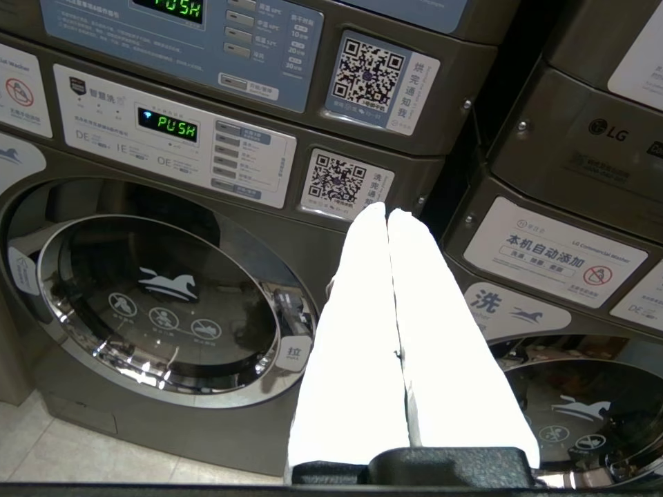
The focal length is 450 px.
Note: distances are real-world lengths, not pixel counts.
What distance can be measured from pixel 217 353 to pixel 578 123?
2.286ft

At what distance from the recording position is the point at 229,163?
554mm

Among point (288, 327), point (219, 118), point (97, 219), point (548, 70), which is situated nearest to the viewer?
point (548, 70)

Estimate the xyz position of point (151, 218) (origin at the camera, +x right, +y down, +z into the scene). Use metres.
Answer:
(-0.257, -0.043, 0.654)

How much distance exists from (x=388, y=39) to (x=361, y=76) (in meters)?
0.045

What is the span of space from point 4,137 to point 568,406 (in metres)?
0.949

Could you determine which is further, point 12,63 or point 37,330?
point 37,330

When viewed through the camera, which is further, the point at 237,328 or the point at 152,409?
the point at 152,409

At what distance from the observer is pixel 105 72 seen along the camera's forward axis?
0.505 metres

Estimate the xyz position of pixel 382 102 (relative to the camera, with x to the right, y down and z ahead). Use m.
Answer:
(0.054, -0.155, 0.482)

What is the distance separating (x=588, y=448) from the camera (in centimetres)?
83.6

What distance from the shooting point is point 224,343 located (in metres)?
0.834

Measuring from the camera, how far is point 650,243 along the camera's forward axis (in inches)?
20.38

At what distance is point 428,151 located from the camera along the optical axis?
519 millimetres

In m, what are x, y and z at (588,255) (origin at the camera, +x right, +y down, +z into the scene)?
(0.316, 0.008, 0.547)

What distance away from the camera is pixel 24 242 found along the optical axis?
0.738 meters

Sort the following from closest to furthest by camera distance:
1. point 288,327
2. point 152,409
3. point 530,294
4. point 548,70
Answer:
point 548,70 → point 530,294 → point 288,327 → point 152,409

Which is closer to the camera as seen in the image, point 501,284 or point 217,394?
point 501,284

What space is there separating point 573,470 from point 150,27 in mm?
1043

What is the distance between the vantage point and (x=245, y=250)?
66.2 centimetres

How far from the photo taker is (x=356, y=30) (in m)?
0.436

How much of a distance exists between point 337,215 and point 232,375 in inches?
18.25

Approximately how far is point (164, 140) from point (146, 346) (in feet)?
1.559
